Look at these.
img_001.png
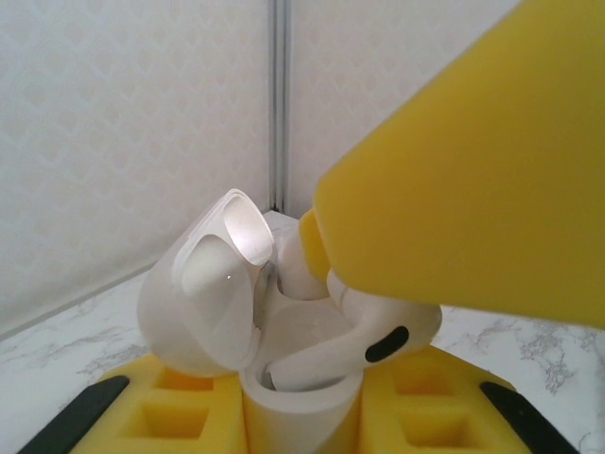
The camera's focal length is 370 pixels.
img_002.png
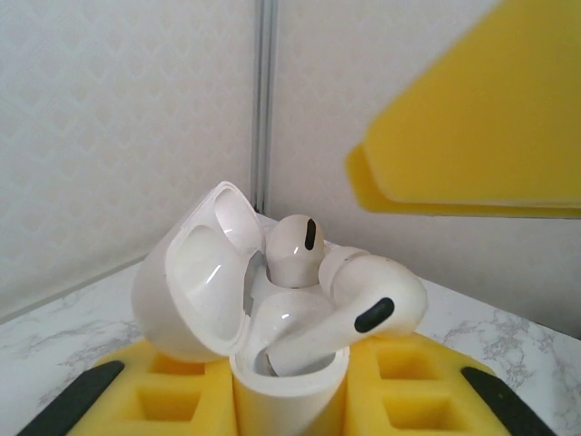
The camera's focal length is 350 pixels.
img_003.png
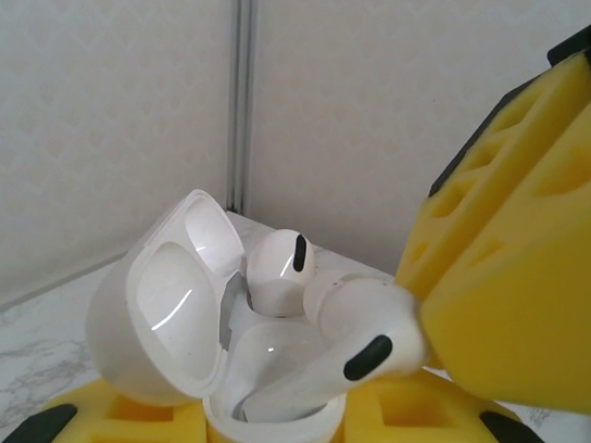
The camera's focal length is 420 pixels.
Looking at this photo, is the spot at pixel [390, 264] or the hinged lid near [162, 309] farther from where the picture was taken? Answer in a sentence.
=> Between the hinged lid near [162, 309] and the spot at pixel [390, 264], the one that lies farther from the camera is the spot at pixel [390, 264].
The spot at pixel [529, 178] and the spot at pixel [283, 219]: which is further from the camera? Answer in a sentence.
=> When the spot at pixel [529, 178] and the spot at pixel [283, 219] are compared by camera distance, the farther is the spot at pixel [283, 219].
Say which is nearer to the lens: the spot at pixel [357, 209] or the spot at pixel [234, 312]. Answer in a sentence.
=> Of the spot at pixel [234, 312] and the spot at pixel [357, 209], the one nearer the lens is the spot at pixel [234, 312].
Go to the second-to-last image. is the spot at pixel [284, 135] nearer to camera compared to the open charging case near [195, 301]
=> no
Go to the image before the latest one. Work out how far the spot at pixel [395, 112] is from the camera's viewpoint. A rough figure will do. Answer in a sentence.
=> From the lens, the spot at pixel [395, 112] is about 6 centimeters away.
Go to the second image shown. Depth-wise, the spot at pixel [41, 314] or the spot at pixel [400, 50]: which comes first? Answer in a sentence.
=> Comparing the spot at pixel [41, 314] with the spot at pixel [400, 50], the nearer to the camera is the spot at pixel [41, 314].
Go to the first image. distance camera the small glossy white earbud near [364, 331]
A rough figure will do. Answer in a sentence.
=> The camera is separated from the small glossy white earbud near [364, 331] by 7 centimeters.
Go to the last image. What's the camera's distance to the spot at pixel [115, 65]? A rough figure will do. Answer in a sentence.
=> The photo places the spot at pixel [115, 65] at a depth of 60 centimeters.
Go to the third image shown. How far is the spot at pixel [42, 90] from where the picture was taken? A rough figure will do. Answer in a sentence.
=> Measured from the camera, the spot at pixel [42, 90] is 52 centimeters away.
